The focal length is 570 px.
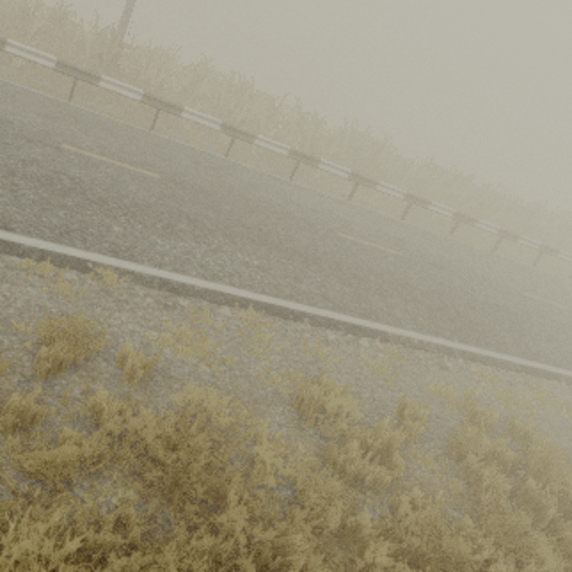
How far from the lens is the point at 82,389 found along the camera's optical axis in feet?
18.6

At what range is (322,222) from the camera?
42.2ft

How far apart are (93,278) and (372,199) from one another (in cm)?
1299

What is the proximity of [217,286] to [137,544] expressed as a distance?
13.5ft

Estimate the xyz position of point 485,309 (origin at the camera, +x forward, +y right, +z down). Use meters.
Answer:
(12.41, 4.45, 0.49)

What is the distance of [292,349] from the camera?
7.97 metres

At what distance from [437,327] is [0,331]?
7.23m

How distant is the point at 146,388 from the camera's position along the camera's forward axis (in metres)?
6.07

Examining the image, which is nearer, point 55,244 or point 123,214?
point 55,244

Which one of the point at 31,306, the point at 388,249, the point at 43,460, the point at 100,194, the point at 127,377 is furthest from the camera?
the point at 388,249

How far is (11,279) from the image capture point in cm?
671

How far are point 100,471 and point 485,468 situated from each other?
14.6 ft

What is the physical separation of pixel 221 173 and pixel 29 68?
6440 millimetres

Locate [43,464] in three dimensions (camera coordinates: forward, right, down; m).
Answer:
(4.45, -1.75, 1.28)

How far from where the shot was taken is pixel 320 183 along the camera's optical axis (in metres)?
17.3

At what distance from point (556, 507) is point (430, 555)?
248cm

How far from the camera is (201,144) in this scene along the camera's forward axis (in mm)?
15346

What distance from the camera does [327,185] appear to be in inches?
703

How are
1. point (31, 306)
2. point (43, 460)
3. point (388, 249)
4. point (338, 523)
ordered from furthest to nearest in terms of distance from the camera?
point (388, 249) → point (31, 306) → point (338, 523) → point (43, 460)

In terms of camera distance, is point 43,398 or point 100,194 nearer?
point 43,398

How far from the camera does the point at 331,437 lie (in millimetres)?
6614
